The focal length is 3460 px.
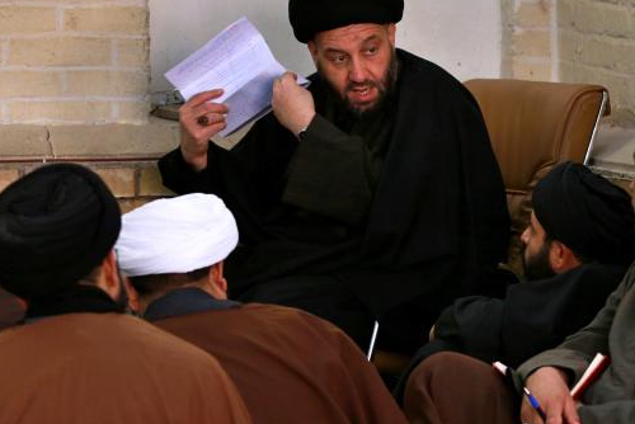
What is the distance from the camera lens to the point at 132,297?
26.4ft

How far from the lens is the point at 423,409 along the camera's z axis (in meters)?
8.95

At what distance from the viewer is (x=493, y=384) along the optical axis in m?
9.03

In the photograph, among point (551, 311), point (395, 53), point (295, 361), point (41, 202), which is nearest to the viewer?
point (41, 202)

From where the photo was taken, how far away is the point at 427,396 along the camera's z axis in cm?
899

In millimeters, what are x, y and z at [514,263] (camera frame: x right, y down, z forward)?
(655, 170, 11471)

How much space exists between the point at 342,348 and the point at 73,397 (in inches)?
78.4

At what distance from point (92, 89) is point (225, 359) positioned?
3850 mm

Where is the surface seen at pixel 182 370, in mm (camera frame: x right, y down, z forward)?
(-251, 293, 6429)

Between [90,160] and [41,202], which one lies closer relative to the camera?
[41,202]

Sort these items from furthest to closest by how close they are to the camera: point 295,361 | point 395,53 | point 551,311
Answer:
point 395,53
point 551,311
point 295,361

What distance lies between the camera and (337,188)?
1080 centimetres

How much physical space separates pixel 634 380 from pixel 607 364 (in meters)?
0.18

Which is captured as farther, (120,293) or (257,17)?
(257,17)

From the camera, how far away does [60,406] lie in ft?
20.7

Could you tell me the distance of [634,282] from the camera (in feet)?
29.7

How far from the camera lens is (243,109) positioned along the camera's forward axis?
36.4ft

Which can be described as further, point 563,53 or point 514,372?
point 563,53

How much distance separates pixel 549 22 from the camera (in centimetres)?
1269

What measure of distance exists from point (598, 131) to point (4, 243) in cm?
547

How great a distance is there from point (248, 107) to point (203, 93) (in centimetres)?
23

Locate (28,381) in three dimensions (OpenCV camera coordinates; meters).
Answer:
(-0.53, 0.31, 6.35)

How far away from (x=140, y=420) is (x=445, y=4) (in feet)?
21.5
